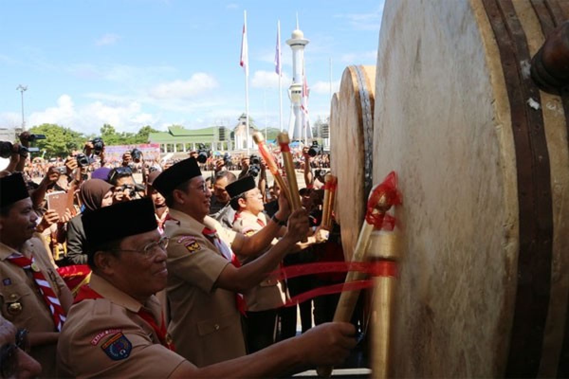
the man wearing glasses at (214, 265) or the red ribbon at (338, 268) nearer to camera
the red ribbon
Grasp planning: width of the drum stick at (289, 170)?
Looks like 0.03m.
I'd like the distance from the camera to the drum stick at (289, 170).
Roughly 2.59m from the viewpoint.
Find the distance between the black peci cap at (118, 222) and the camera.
It's about 2.58m away.
